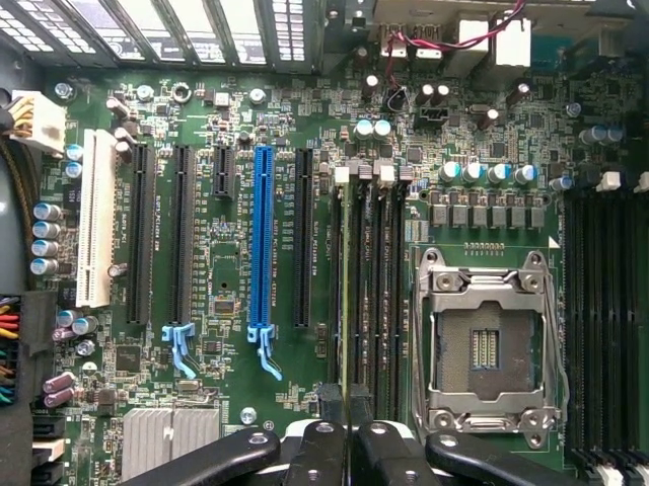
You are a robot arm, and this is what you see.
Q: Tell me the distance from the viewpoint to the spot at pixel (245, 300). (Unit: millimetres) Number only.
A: 208
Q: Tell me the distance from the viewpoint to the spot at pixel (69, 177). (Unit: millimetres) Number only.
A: 206
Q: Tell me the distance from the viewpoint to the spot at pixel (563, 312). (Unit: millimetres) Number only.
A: 214
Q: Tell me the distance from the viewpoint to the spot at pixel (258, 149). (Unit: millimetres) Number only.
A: 203
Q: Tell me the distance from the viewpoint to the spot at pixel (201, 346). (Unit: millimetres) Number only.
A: 206
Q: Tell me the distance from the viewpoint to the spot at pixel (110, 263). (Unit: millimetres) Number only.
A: 202
